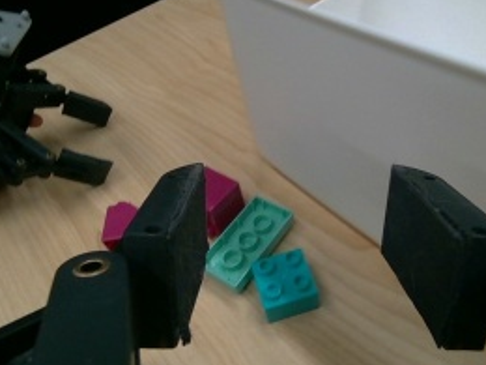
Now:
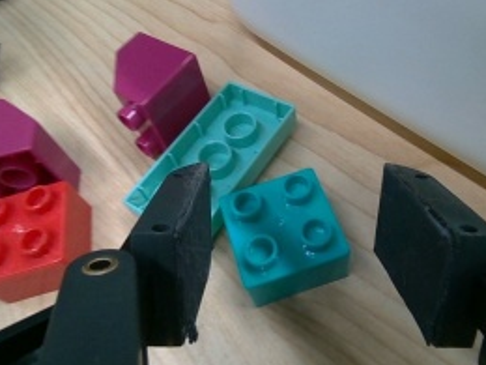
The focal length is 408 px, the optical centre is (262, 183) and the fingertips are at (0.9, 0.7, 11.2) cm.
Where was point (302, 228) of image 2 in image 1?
[294, 279]
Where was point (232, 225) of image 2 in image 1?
[258, 277]
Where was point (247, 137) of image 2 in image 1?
[266, 228]
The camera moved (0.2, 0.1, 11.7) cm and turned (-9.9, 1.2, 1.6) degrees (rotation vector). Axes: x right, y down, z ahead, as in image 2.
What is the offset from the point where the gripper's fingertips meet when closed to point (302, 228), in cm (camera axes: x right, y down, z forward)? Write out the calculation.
Match in image 1: (294, 279)
Lens distortion: small, but there's too little parallax to triangulate reliably
Depth: about 11.5 cm
Right of the camera = (x - centre x) * depth / focal length = (302 - 262) * 11.5 / 408 = 1.1 cm
Down from the camera = (y - centre y) * depth / focal length = (228 - 183) * 11.5 / 408 = 1.3 cm
From the fingertips = (right, down, depth) - fingertips = (1.1, 1.3, 11.5) - (0.9, 0.7, 11.2) = (0.2, 0.6, 0.3) cm
Between the fingers? yes
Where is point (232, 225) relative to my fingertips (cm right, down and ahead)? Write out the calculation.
Match in image 1: (258, 277)
Lens distortion: small, but there's too little parallax to triangulate reliably
Depth: about 12.2 cm
Right of the camera = (x - centre x) * depth / focal length = (232 - 262) * 12.2 / 408 = -0.9 cm
Down from the camera = (y - centre y) * depth / focal length = (225 - 183) * 12.2 / 408 = 1.3 cm
From the fingertips = (right, down, depth) - fingertips = (-0.9, 1.3, 12.2) - (0.9, 0.7, 11.2) = (-1.8, 0.6, 1.0) cm
Between the fingers? maybe
